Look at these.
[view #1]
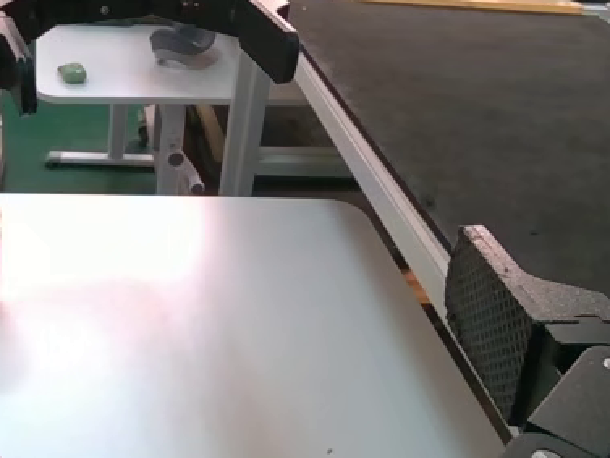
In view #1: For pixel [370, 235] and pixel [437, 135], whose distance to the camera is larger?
Pixel [370, 235].
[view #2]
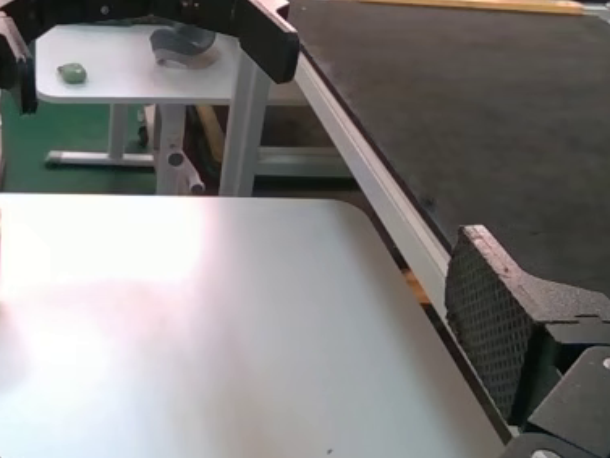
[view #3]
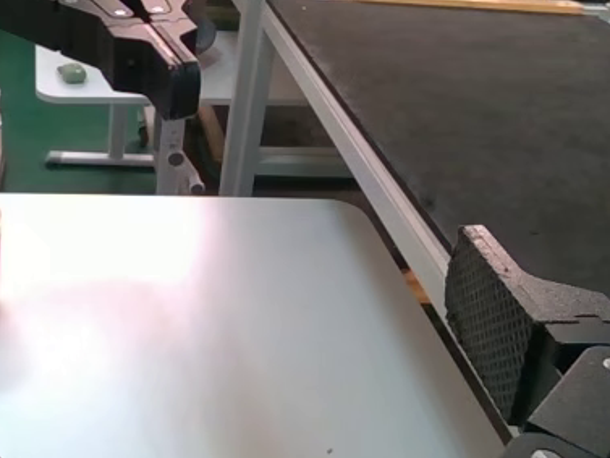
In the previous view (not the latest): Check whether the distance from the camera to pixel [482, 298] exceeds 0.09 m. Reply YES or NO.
YES.
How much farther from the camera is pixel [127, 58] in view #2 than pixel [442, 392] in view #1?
0.858 m.
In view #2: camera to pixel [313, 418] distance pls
0.687 m.
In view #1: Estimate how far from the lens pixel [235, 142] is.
1.289 m.
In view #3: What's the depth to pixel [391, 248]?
0.991 m.
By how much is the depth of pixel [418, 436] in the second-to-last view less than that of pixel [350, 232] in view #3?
0.272 m.
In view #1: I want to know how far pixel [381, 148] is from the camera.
0.736 m.
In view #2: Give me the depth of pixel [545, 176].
0.744 m.
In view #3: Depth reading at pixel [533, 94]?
0.934 m.
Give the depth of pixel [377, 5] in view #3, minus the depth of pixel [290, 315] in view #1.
0.404 m.
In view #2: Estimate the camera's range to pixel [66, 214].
0.910 m.
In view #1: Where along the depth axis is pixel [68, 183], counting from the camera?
2.530 m.
